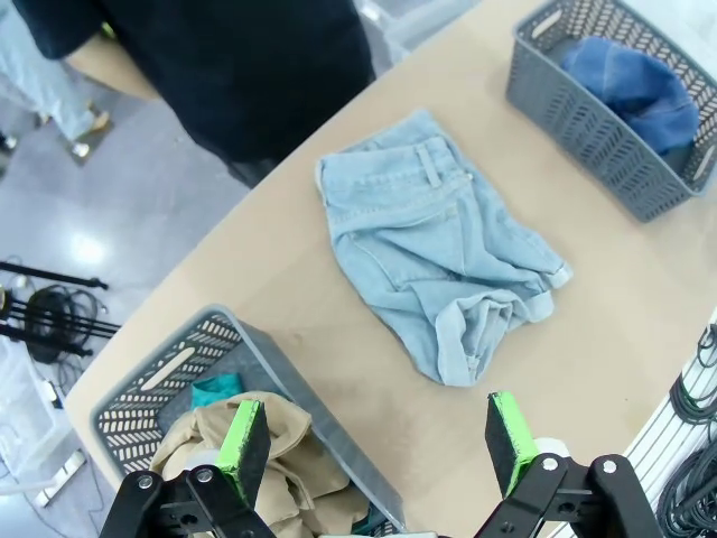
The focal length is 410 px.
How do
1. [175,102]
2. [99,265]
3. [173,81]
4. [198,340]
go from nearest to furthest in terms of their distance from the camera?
[198,340] → [173,81] → [175,102] → [99,265]

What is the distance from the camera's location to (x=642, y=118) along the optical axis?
0.377 m

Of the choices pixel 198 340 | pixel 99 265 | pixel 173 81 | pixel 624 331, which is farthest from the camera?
pixel 99 265

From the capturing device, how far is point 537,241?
42.9cm

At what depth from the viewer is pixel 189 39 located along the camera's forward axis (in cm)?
40.4

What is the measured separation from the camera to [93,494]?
1.319m

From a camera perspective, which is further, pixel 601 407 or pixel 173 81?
pixel 173 81

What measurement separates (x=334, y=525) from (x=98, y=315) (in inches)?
61.68

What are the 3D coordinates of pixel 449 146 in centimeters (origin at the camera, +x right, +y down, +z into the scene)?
(11.6, -15.7, 49.0)

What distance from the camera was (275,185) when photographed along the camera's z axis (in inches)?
20.77

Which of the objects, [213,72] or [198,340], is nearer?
[198,340]

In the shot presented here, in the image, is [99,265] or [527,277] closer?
[527,277]

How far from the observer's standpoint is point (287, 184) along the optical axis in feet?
1.723

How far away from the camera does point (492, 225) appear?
446 millimetres

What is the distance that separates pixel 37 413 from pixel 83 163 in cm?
125.4

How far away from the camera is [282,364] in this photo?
41.7 centimetres

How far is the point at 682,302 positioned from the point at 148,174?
1.855 meters

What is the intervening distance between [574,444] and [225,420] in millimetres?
395

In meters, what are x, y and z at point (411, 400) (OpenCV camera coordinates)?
(0.062, 0.150, 0.449)

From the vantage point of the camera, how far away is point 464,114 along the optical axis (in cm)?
51.8

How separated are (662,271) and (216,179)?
1.515 m

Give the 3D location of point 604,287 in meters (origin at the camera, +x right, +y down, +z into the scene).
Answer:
(0.311, 0.022, 0.448)

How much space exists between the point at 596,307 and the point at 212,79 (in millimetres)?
571
